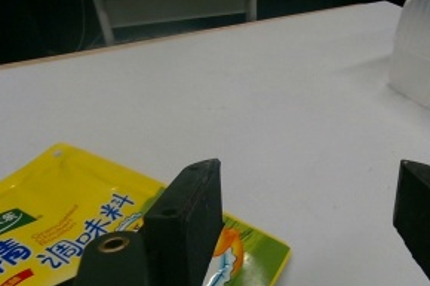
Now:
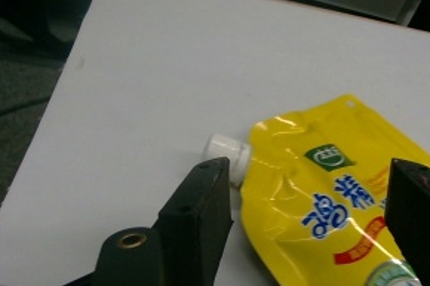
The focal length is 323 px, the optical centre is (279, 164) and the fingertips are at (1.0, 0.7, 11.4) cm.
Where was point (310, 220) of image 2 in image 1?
out of view
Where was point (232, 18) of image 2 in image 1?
out of view
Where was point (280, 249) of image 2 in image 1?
out of view
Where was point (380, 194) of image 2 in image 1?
[52, 241]
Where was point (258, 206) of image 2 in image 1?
out of view
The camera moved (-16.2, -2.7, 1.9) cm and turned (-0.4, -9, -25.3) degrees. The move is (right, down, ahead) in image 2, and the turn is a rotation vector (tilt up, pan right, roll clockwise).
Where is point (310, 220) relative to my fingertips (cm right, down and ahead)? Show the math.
Match in image 1: out of view, so can't triangulate
Estimated depth ≈ 15.2 cm
Right of the camera = (x - centre x) · depth / focal length = (310 - 279) · 15.2 / 323 = 1.5 cm
Down from the camera = (y - centre y) · depth / focal length = (220 - 164) · 15.2 / 323 = 2.6 cm
From the fingertips = (right, down, depth) - fingertips = (1.5, 2.6, 15.2) - (1.0, 0.7, 11.4) = (0.5, 1.9, 3.8) cm
Between the fingers? no
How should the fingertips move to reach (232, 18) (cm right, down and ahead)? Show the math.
Match in image 1: out of view, so can't triangulate
Estimated depth ≈ 30.8 cm
Right of the camera ≈ -4.5 cm
Down from the camera ≈ -14.1 cm
From the fingertips = (right, down, depth) - fingertips = (-4.5, -14.1, 30.8) - (1.0, 0.7, 11.4) = (-5.5, -14.8, 19.4) cm
Between the fingers? no
